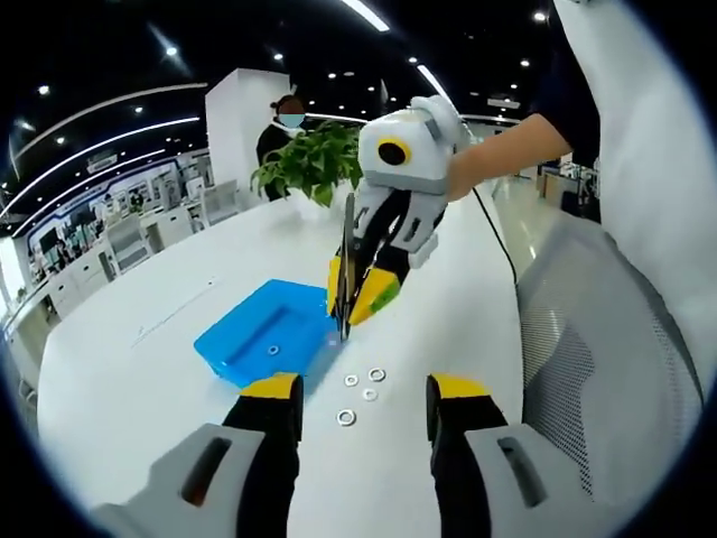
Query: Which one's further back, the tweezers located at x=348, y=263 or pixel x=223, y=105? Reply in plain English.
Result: Pixel x=223, y=105 is the more distant one.
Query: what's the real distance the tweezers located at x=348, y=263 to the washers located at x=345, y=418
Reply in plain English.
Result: Best guess: 15.0 centimeters.
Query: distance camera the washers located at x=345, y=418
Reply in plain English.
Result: Around 19.8 centimeters.
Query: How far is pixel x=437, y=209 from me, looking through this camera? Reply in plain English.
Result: 18.7 centimeters from the camera.
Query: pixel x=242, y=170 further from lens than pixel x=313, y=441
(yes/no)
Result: Yes
